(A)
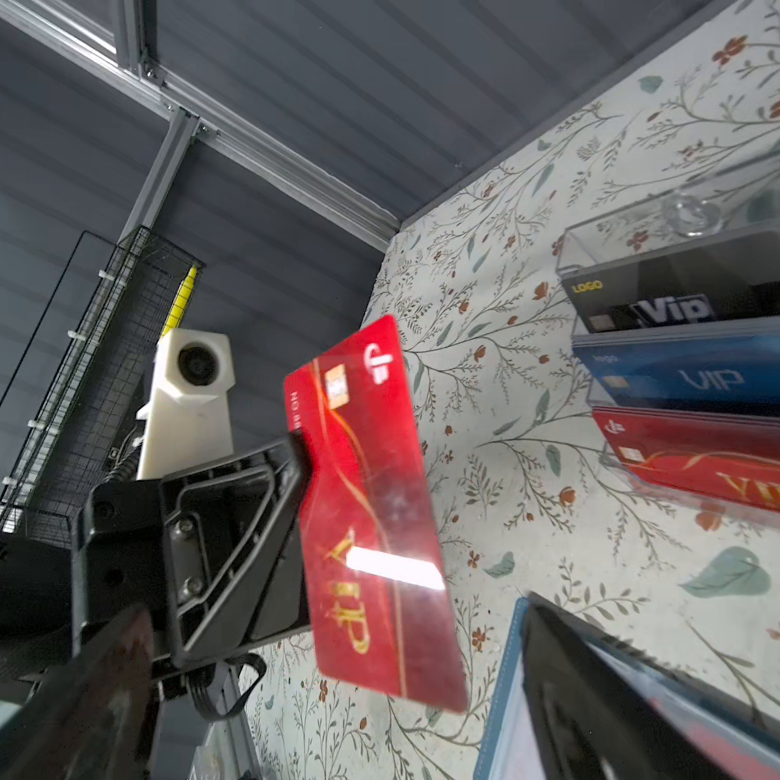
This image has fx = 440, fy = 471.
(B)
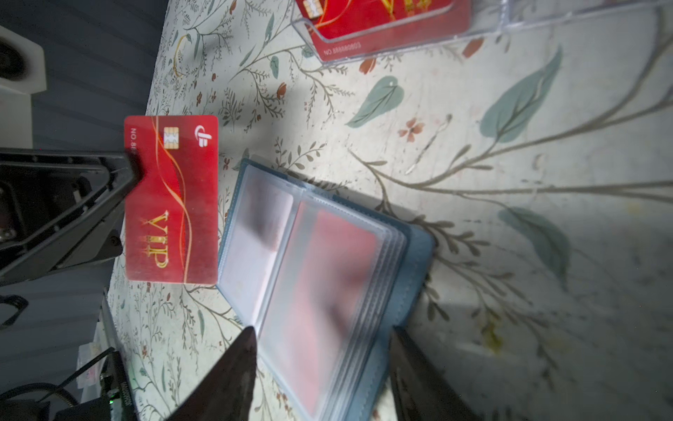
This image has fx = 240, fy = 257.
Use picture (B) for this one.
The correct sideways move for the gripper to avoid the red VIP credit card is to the right.
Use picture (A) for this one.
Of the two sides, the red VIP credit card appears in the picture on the right.
